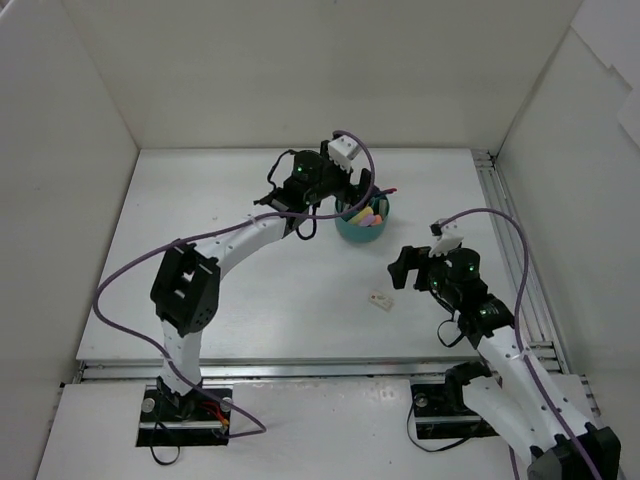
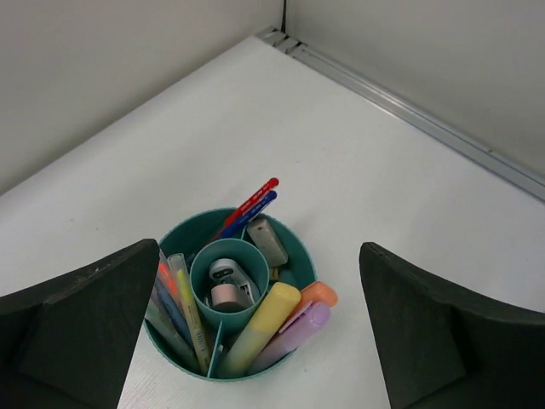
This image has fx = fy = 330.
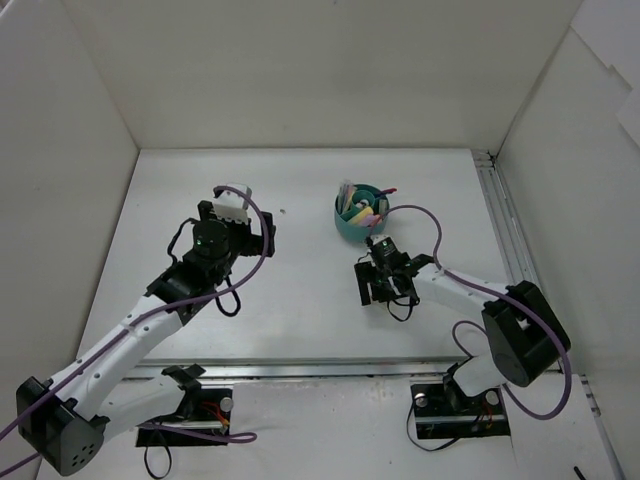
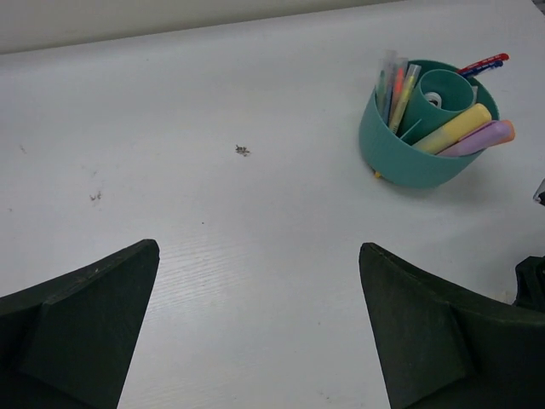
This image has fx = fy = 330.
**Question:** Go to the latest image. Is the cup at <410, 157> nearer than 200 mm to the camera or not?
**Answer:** no

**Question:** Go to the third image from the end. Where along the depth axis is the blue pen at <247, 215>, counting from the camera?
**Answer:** Around 296 mm.

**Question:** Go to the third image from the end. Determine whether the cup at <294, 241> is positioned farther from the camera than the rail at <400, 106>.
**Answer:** no

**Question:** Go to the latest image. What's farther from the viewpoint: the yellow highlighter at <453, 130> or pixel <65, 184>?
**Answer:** Pixel <65, 184>, by depth.

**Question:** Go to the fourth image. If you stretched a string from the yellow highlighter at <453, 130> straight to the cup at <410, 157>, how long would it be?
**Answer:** ~51 mm

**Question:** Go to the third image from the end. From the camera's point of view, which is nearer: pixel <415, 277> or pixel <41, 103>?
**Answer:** Pixel <415, 277> is closest.

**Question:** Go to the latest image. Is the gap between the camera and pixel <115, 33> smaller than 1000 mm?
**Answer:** yes

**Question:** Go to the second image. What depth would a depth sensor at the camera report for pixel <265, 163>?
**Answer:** It's about 461 mm away.

